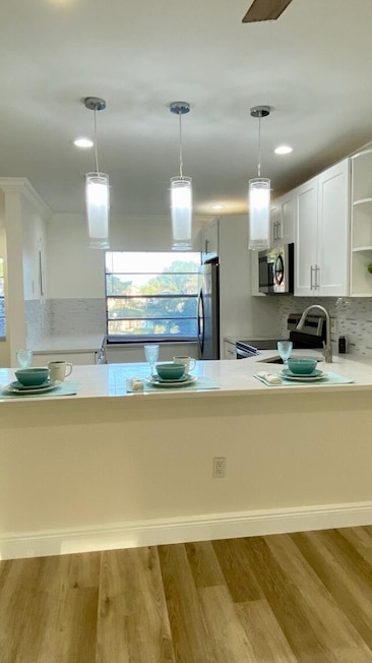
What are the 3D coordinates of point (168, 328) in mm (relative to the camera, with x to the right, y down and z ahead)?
(-224, -37, 6049)

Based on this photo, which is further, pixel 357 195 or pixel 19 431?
pixel 357 195

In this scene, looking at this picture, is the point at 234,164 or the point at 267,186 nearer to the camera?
the point at 267,186

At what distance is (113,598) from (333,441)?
1368mm

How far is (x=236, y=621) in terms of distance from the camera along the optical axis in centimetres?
187

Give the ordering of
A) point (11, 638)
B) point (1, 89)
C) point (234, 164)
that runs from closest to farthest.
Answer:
point (11, 638) → point (1, 89) → point (234, 164)

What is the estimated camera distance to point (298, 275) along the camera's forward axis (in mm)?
3829

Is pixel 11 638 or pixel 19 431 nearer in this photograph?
pixel 11 638

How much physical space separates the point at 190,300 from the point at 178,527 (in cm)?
385

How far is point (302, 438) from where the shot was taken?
255 centimetres

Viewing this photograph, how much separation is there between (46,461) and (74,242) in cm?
375

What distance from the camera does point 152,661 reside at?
1.69 meters

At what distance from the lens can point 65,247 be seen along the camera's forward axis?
5.63 m

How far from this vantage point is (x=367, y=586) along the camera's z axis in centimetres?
208

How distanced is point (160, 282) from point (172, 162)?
2629 mm

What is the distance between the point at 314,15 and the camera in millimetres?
1640

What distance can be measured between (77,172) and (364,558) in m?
3.31

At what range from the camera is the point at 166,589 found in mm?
2095

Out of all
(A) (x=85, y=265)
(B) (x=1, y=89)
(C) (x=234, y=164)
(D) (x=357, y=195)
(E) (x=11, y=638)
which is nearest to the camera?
(E) (x=11, y=638)

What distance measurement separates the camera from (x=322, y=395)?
2.49 meters

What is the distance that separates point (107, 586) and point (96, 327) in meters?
3.97

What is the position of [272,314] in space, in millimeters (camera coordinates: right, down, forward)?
(927, -182, 4949)

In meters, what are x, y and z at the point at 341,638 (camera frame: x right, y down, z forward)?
(0.59, 1.16, 1.77)
